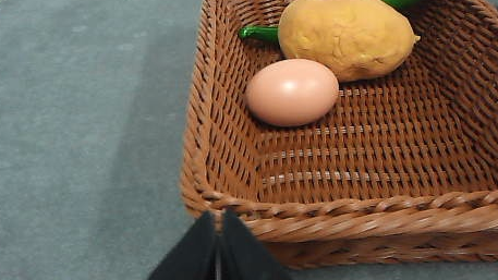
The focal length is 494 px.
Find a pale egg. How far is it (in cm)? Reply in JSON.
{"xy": [291, 91], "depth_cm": 30.6}
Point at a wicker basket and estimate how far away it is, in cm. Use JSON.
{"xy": [223, 160], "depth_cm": 25.4}
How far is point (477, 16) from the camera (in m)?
0.322
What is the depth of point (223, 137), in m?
0.267
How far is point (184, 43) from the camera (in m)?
0.478
